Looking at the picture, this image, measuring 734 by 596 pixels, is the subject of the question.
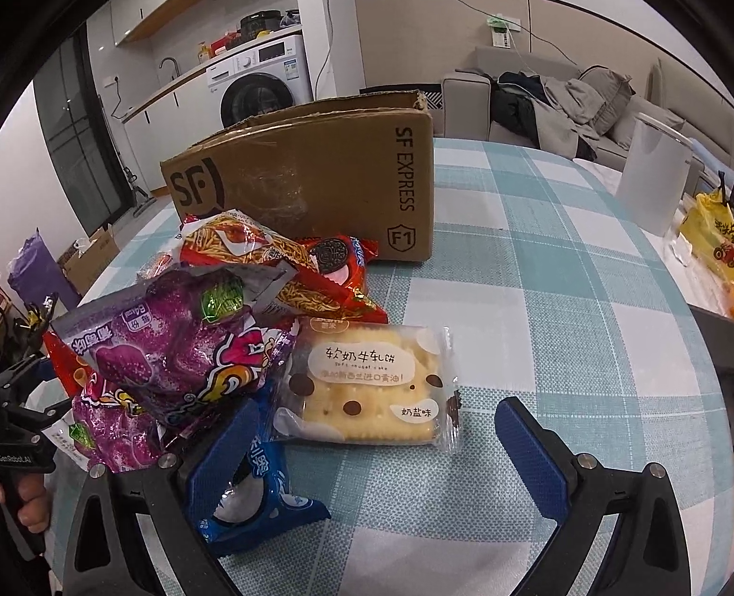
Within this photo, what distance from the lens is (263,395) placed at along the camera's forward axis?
0.122 m

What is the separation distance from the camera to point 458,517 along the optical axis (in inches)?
3.79

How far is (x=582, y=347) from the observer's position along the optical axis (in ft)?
0.478

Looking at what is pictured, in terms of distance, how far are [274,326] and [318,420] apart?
5.7 centimetres

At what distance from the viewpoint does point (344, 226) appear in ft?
0.637

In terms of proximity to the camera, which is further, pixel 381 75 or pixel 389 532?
pixel 381 75

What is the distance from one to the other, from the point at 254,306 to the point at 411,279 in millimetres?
114

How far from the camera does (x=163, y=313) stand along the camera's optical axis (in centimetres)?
8.6

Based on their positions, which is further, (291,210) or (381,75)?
(381,75)

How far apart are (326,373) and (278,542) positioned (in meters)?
0.088

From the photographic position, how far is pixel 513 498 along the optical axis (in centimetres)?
9.7

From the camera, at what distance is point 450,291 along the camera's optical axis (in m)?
0.192

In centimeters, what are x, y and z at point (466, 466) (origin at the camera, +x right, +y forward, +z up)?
(4.6, 11.3, -7.8)

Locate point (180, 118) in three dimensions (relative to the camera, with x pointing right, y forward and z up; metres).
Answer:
(-1.396, 1.532, 1.370)

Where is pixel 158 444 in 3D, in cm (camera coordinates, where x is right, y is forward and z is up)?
(-10.0, 9.8, -6.6)

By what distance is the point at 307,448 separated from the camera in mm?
129

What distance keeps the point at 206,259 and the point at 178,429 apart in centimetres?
7.1

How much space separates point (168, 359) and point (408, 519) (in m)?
0.116

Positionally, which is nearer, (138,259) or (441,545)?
(441,545)

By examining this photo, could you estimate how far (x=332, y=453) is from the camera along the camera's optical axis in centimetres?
12.6

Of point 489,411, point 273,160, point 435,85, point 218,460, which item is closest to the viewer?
point 218,460

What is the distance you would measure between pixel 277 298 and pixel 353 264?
0.054 m

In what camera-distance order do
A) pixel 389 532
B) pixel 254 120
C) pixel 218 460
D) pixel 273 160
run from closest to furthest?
pixel 218 460 → pixel 389 532 → pixel 273 160 → pixel 254 120
